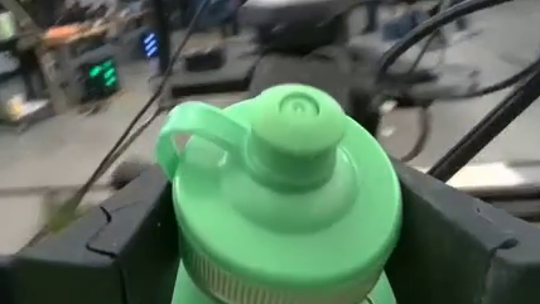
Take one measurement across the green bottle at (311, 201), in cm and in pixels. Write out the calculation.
True span ~ 4.5 cm
Endpoints: (173, 201), (400, 201)
Apparent span = 400 - 173 = 227 px
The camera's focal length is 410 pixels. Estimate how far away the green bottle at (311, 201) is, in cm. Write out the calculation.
Depth = focal length * true span / apparent span = 410 * 4.5 / 227 = 8.1 cm
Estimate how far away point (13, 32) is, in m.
4.268
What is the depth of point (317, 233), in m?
0.077
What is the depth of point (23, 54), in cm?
443.2
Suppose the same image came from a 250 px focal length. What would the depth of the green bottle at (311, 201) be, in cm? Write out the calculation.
Depth = focal length * true span / apparent span = 250 * 4.5 / 227 = 5.0 cm
